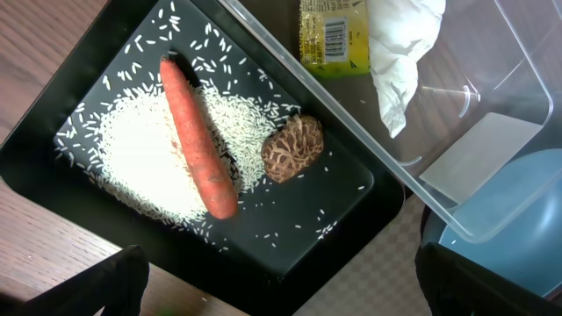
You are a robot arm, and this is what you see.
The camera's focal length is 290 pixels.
(1) Give the position of the carrot in the camera frame (x right, y down, z forward), in cm.
Solution: -6.6, -1.4, 22.2
(2) What translation vector, in cm, points from the camera to the wrapper? Axes: x right, y down, z forward.
Solution: 3.8, -9.1, 21.0
